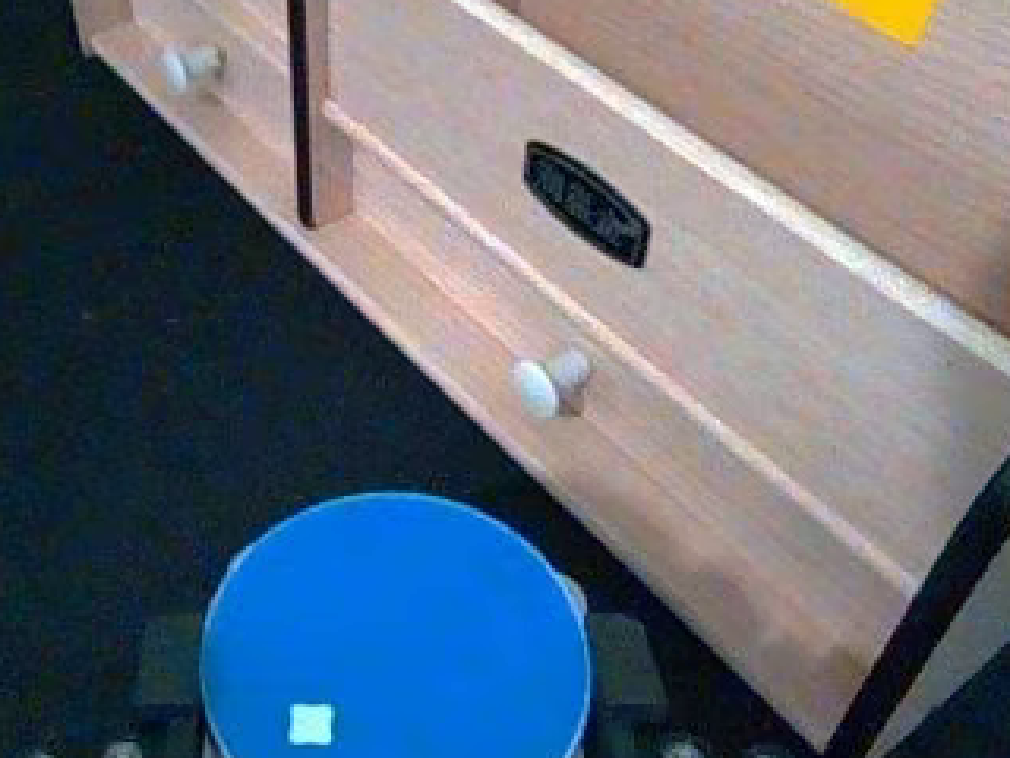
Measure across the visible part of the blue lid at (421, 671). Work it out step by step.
Actual span ≈ 4.4 cm
Edge pixels: (203, 671), (588, 671)
Apparent span = 588 - 203 = 385 px
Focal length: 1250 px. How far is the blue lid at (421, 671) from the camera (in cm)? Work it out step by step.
Distance from the camera = focal length × actual span / apparent span = 1250 × 4.4 / 385 = 14.3 cm
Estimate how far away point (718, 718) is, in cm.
22.3
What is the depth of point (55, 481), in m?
0.260
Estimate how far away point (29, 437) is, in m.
0.269
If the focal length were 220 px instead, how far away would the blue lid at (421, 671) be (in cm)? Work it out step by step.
Distance from the camera = focal length × actual span / apparent span = 220 × 4.4 / 385 = 2.5 cm
